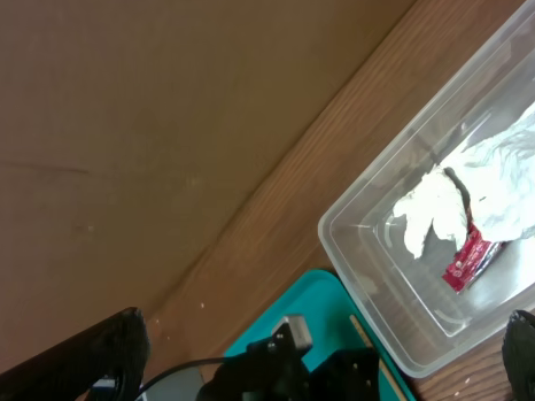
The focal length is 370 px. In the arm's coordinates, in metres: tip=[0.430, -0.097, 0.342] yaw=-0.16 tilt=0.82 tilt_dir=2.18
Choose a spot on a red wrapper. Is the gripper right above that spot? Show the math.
Red wrapper: pixel (479, 251)
Going straight down, the gripper lands at: (532, 262)
Error right in the image ~ -0.042 m
Error up in the image ~ 0.011 m
Image right, in the arm's axes = (cos(yaw), sin(yaw)) = (cos(-0.16), sin(-0.16)) = (0.987, -0.159)
Image up, in the arm's axes = (-sin(yaw), cos(yaw)) = (0.159, 0.987)
Move = error right * image right + error up * image up = -0.042 * (0.987, -0.159) + 0.011 * (0.159, 0.987) = (-0.040, 0.018) m
Goal = tip + move = (0.430, -0.097) + (-0.040, 0.018) = (0.390, -0.079) m
Length of the move = sqrt((-0.040)**2 + 0.018**2) = 0.044 m
Lined up (within 0.02 m)? 0.044 >= 0.02, so no
